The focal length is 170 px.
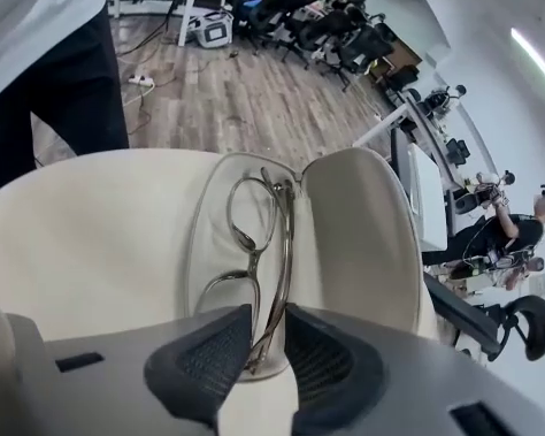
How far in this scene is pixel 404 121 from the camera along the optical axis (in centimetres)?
267.9

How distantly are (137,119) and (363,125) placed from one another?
94.80 inches

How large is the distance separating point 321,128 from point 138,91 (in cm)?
151.5

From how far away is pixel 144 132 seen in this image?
80.9cm

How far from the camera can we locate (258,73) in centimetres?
137.1

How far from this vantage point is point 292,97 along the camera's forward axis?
146.4 centimetres

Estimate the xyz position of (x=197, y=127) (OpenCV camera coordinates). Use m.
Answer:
(-0.467, -0.567, 0.961)

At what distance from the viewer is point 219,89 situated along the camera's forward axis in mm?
1114

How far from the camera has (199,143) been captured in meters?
0.94

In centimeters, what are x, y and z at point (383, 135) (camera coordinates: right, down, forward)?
(170.9, -127.9, 227.5)

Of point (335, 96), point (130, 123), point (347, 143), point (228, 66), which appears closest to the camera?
point (130, 123)

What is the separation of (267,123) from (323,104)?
93.9cm

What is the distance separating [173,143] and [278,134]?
74.4 centimetres

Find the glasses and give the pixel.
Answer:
(250, 231)

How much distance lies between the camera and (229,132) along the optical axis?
1.05 m

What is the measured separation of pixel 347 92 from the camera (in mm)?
2125

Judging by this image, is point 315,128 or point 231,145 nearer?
point 231,145

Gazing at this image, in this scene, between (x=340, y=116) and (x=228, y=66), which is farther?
(x=340, y=116)
